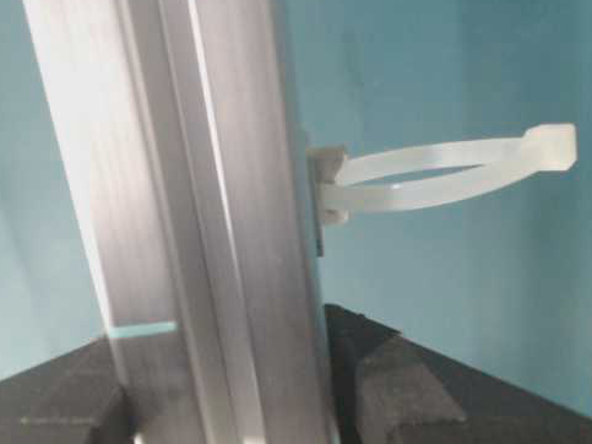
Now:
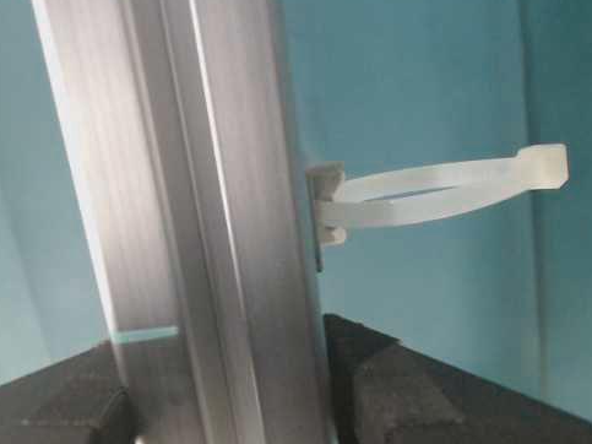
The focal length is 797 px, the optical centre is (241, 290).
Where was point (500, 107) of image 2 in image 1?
[572, 51]
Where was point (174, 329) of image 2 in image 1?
moved
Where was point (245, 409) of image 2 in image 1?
moved
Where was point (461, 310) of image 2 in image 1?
[508, 290]
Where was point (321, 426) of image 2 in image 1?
moved
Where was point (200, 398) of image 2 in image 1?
moved
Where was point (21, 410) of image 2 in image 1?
on the gripper
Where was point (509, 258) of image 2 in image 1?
[569, 232]
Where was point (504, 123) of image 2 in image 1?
[575, 71]
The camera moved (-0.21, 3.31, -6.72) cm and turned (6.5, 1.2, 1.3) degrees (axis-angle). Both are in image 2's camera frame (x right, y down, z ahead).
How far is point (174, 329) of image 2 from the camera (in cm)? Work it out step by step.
Match in image 1: it moved, so can't triangulate
Estimated depth: about 11.6 cm
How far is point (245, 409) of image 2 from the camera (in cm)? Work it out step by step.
Match in image 1: it moved, so can't triangulate
Estimated depth: about 12.0 cm
